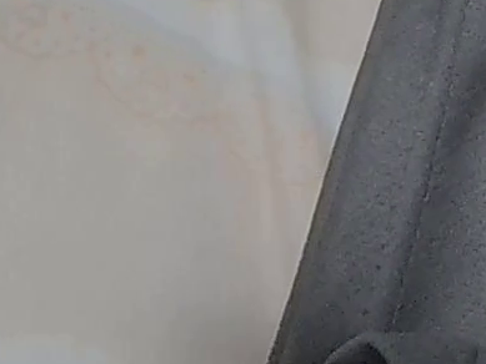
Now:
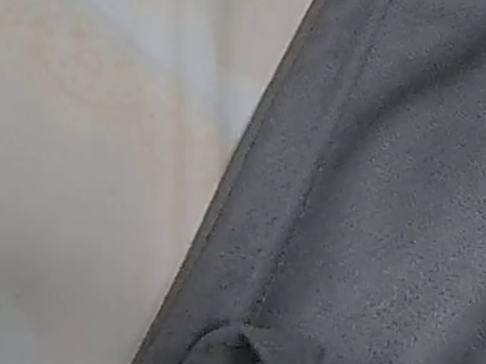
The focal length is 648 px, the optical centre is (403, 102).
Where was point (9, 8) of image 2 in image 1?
[59, 39]
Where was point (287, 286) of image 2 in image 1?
[424, 283]
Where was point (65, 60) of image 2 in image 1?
[128, 81]
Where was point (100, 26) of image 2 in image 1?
[161, 39]
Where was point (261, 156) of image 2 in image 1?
[366, 142]
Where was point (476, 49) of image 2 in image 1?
out of view
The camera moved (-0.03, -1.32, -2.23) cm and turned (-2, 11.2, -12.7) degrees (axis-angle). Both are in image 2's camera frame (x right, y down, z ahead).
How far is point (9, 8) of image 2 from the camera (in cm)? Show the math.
In image 1: (59, 39)
Lens distortion: too large to triangulate
Estimated depth ≈ 12.6 cm
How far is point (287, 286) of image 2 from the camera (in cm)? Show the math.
In image 1: (424, 283)
Lens distortion: small
Corrected for the turn = (424, 283) rotated by (2, -11.2, 12.7) degrees = (259, 248)
Parallax in y = 248 - 286 = -38 px
Pixels from centre = 248 - 102 = 146 px
Depth = (focal length × move down - pixels from centre × move ahead) / parallax = (648 × (-1.32) - 146 × (-2.23)) / (-38) = (-855.36 - (-325.58)) / (-38) = -529.78 / (-38) = 13.9 cm
